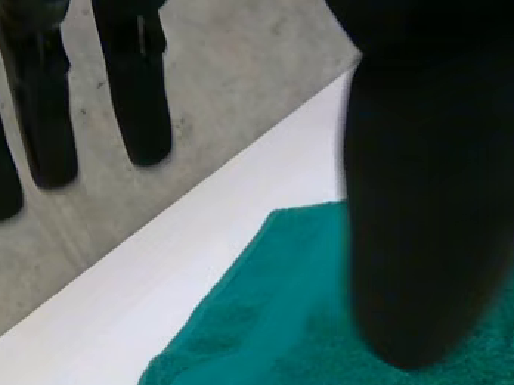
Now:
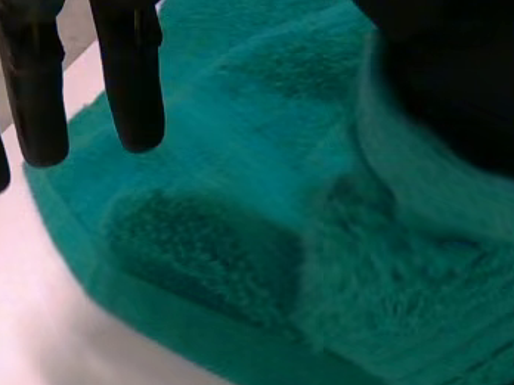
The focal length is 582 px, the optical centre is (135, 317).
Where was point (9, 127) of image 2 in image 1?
out of view
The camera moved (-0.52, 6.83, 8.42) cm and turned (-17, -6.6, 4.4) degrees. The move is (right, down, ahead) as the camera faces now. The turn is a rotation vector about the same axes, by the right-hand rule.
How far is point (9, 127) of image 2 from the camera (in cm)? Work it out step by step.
Match in image 1: out of view, so can't triangulate
Estimated depth ≈ 55.6 cm
